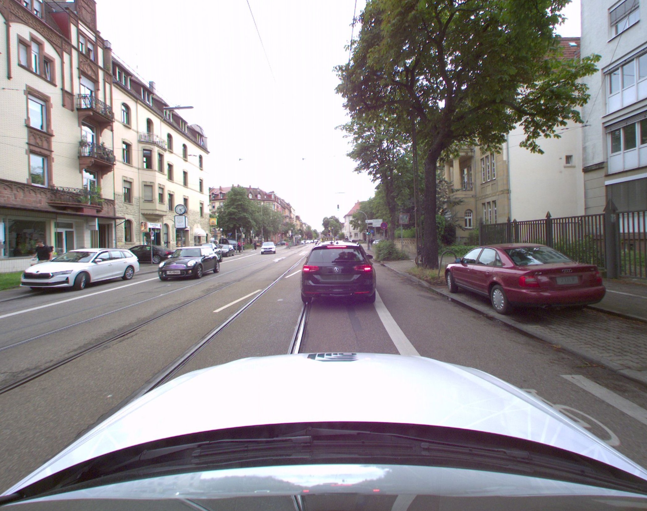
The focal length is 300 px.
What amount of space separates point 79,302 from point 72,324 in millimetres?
3166

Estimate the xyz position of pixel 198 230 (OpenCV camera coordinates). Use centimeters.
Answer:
(-1700, -343, 4120)

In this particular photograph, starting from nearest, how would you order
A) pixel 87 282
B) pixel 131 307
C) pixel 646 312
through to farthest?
pixel 646 312
pixel 131 307
pixel 87 282

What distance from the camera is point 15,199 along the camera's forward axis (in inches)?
678

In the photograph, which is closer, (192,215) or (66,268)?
(66,268)

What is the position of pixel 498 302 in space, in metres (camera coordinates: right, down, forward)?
(3.69, 0.97, 6.35)

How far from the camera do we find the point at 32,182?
18771 millimetres

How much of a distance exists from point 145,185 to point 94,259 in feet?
64.7

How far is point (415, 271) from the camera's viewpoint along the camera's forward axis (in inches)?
489

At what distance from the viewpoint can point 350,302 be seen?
21.9ft

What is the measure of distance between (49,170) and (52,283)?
1364cm

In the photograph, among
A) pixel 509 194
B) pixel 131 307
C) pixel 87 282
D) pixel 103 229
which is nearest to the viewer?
pixel 131 307

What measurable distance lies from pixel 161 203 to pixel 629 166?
115 feet

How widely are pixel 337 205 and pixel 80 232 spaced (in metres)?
28.6

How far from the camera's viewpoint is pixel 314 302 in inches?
254

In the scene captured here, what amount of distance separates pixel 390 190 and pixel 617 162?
1232cm

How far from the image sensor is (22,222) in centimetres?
2022

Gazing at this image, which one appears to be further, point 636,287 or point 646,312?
point 636,287

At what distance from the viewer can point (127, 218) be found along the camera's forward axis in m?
27.0

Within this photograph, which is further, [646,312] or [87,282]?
[87,282]

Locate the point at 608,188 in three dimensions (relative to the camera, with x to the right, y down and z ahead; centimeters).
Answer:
(1445, -335, 1488)

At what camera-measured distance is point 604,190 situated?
15041 mm

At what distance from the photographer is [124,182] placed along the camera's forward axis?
88.0 ft
